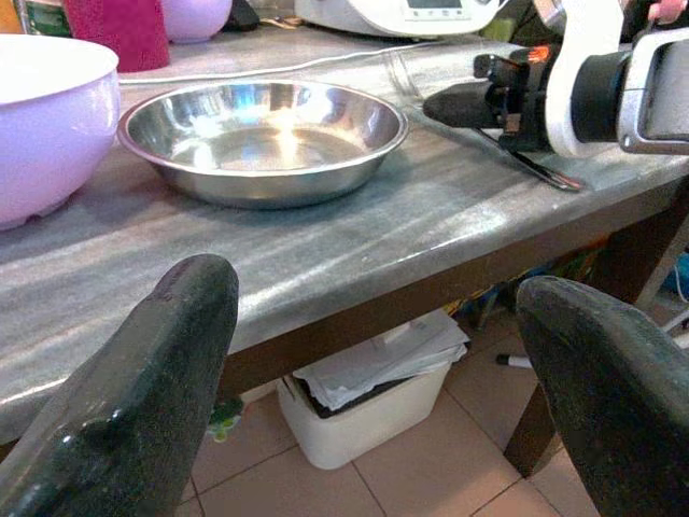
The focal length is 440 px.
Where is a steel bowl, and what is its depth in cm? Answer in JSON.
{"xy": [256, 144], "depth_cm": 27.3}
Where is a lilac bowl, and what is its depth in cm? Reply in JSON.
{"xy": [70, 134], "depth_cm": 17.4}
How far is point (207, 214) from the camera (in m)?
0.21
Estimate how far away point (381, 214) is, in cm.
22.2
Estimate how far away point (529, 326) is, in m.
0.09
